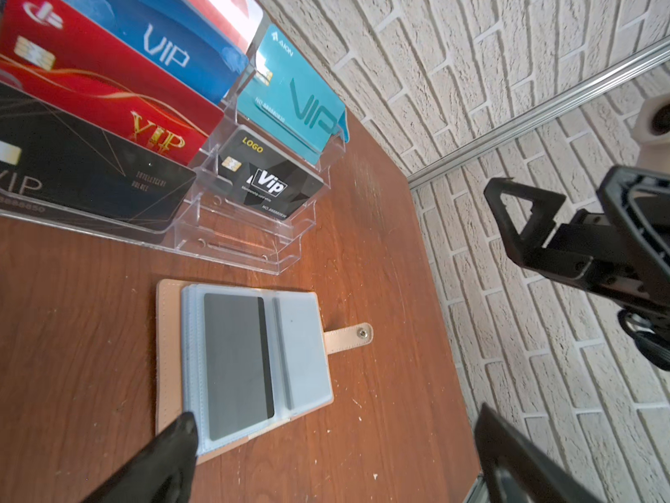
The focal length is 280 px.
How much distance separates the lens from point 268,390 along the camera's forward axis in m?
0.213

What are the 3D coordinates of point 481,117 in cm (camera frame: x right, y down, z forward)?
(37.5, -31.8, 72.9)

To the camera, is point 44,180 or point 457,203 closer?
point 44,180

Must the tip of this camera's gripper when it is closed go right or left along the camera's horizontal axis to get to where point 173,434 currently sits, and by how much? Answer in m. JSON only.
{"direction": "left", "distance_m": 0.047}

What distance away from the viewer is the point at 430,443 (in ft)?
1.409

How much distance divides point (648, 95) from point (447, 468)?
83.5 centimetres

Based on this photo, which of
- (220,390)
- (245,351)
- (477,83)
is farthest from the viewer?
(477,83)

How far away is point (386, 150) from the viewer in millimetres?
781

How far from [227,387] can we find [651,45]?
99.6 cm

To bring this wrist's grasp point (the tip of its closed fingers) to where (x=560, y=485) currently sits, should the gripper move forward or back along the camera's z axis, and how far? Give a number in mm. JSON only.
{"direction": "back", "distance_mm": 32}

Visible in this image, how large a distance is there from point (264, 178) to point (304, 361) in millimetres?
151

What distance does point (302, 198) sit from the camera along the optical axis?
255 mm

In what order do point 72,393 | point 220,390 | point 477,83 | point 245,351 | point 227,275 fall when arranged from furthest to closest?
point 477,83 > point 227,275 > point 245,351 > point 220,390 > point 72,393

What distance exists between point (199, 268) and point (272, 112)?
0.401 ft

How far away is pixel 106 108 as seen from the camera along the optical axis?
0.497 ft

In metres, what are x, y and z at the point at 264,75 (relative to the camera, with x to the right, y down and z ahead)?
(-0.048, -0.113, 0.199)

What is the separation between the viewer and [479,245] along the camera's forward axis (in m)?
0.745

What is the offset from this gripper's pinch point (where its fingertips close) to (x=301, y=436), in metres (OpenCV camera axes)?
(-0.029, 0.095, 0.146)

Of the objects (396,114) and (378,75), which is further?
(396,114)

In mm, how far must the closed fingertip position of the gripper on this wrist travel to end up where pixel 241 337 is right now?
134

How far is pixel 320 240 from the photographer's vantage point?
1.195ft

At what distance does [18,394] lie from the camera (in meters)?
0.123

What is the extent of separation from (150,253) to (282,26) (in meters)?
0.461

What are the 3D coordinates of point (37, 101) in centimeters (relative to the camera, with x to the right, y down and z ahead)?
(-12.6, -6.0, 12.3)

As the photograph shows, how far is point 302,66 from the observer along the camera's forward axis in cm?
21.4

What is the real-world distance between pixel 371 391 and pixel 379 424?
0.121ft
